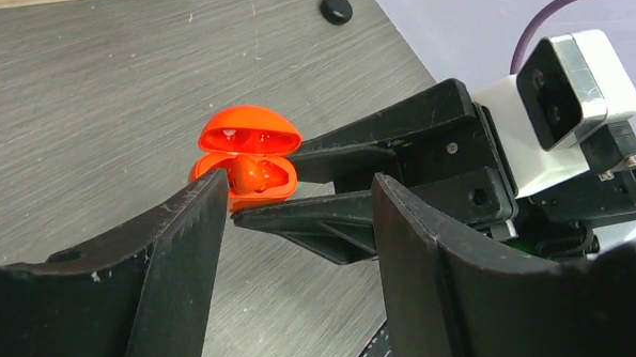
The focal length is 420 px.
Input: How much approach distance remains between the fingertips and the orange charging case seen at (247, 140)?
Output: 3.3 cm from the fingertips.
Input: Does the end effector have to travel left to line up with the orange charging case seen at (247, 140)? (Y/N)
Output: Y.
